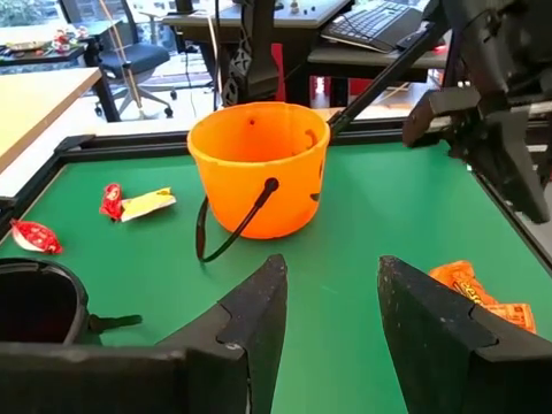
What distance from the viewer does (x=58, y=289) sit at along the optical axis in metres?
0.315

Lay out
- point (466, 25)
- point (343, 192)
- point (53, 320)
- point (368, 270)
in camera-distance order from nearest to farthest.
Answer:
1. point (466, 25)
2. point (53, 320)
3. point (368, 270)
4. point (343, 192)

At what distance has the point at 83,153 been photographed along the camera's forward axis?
0.712 m

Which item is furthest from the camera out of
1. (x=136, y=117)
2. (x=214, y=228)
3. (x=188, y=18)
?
(x=136, y=117)

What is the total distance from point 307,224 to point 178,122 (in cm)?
43.5

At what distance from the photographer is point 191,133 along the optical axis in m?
0.469

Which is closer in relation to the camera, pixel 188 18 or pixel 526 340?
pixel 526 340

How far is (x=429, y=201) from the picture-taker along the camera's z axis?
1.791 ft

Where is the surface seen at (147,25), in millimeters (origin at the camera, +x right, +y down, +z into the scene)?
(-1038, -1469, 3043)

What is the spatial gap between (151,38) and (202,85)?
1.807ft

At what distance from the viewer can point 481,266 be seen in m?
0.442

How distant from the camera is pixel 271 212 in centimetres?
45.4

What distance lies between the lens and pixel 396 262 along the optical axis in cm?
9.9

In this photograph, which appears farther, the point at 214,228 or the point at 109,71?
the point at 109,71

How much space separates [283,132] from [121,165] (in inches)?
12.96

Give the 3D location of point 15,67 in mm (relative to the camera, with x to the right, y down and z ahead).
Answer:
(-1179, -633, 1709)

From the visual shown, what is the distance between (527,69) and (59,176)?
0.703 meters

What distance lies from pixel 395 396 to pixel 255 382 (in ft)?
1.036

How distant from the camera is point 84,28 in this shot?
6.515 ft

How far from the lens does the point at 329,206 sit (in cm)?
55.4

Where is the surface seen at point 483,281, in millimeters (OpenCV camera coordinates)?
(242, 86, 424)

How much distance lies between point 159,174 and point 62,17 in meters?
3.199
